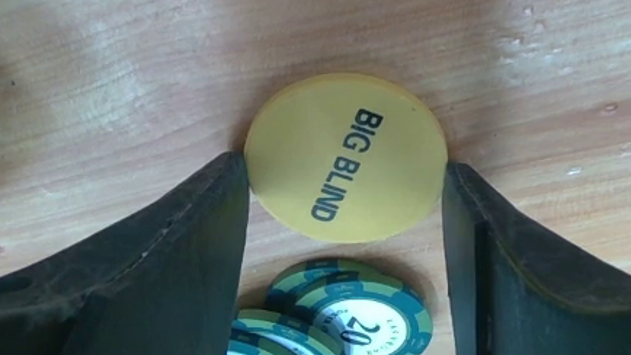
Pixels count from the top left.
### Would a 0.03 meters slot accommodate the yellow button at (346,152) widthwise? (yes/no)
No.

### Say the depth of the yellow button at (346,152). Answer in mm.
142

